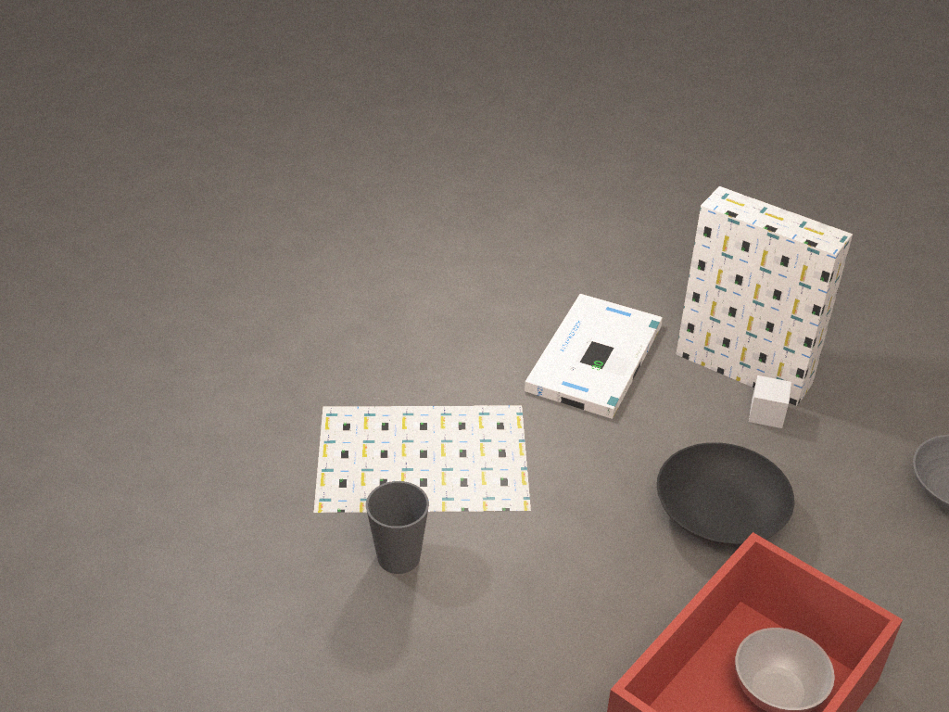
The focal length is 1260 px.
1. I'm trying to figure out if the block near (769, 401) or the spot at (413, 223) is closer to the camera. Which? Tell me briefly.
That's the block near (769, 401).
2. Say whether the box near (594, 355) sits closer to the lens than the spot at (793, 201) does.
yes
3. What's the distance to the spot at (297, 643) from the camera position? Roughly is fine. Tell me briefly.
Somewhere near 1.6 meters.
4. Given the spot at (575, 621) and the spot at (727, 296), return the one farther from the camera. Tell me briefly.
The spot at (727, 296) is further away.
